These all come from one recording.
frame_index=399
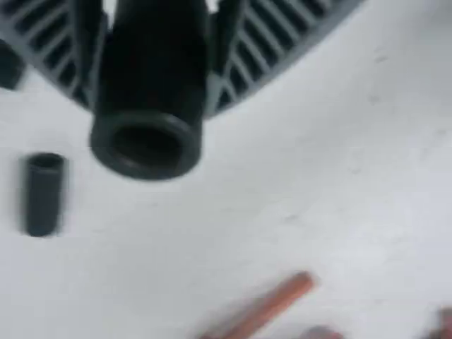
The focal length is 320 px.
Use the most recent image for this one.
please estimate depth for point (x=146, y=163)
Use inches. ~4.0 inches
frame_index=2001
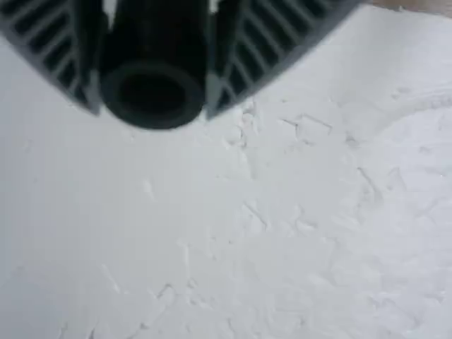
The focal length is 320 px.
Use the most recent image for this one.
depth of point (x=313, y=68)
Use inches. ~9.1 inches
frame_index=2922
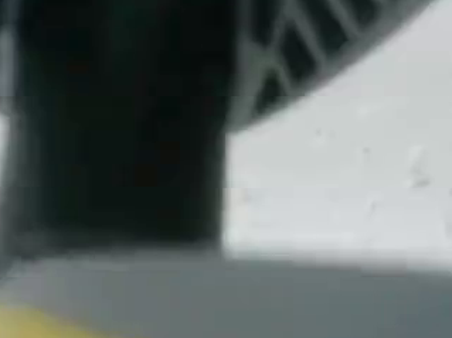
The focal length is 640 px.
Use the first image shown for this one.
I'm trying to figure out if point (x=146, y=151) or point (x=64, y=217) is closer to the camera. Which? Point (x=146, y=151)
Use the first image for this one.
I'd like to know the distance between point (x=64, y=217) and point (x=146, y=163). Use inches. ~10.5 inches
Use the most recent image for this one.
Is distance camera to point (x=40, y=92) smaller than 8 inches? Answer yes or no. Yes
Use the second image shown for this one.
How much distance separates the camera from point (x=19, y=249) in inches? ~9.7 inches
